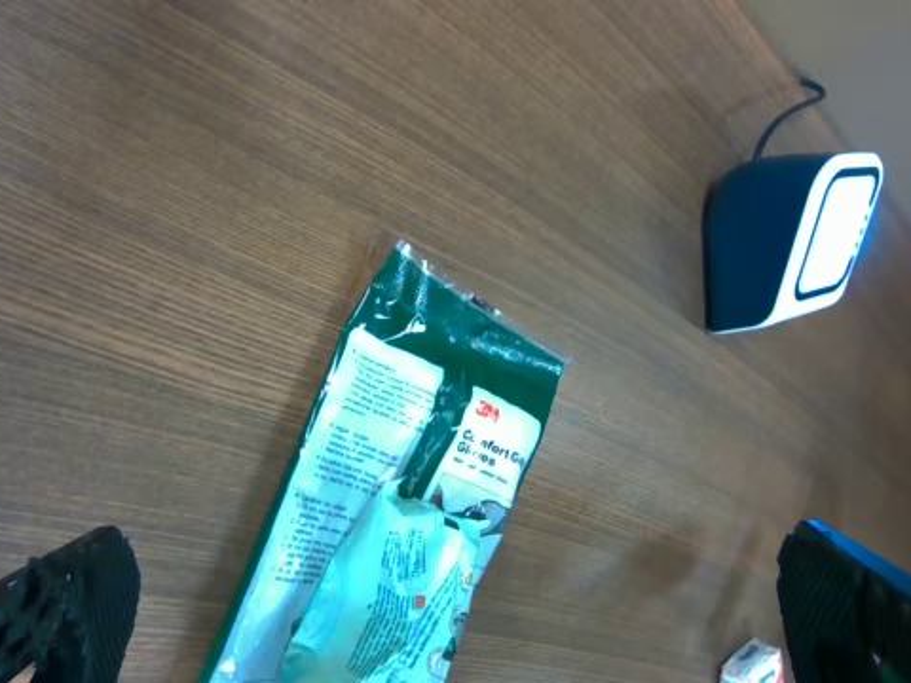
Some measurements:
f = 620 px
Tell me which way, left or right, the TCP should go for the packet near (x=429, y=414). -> left
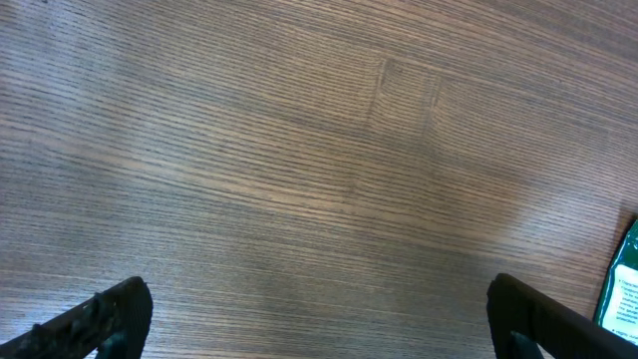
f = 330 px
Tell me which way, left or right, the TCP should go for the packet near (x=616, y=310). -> right
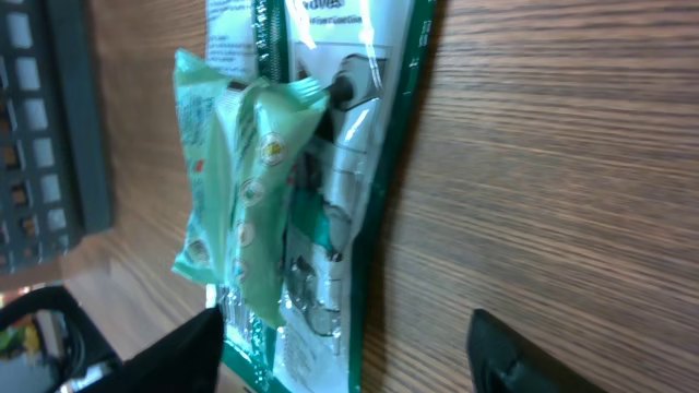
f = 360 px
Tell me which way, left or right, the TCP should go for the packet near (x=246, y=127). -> left
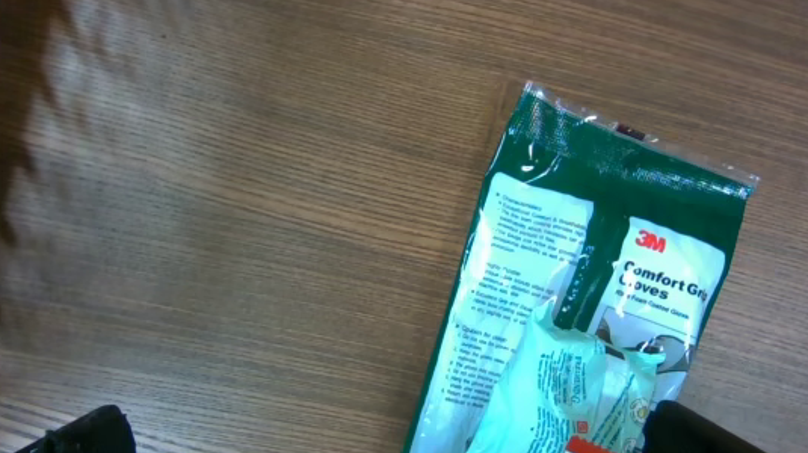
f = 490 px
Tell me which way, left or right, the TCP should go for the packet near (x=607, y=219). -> right
